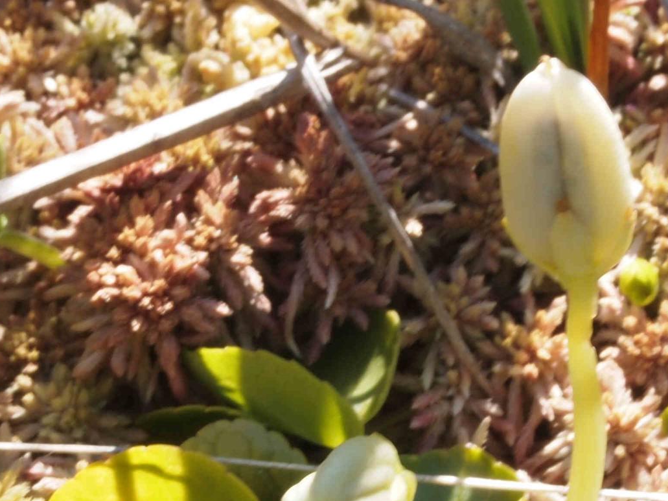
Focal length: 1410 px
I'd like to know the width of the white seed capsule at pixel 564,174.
About 0.6cm
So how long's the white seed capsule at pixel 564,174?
About 1.1cm
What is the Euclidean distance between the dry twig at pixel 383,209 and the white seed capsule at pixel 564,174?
About 2.4cm
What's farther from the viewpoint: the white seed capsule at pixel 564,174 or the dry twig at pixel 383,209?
The dry twig
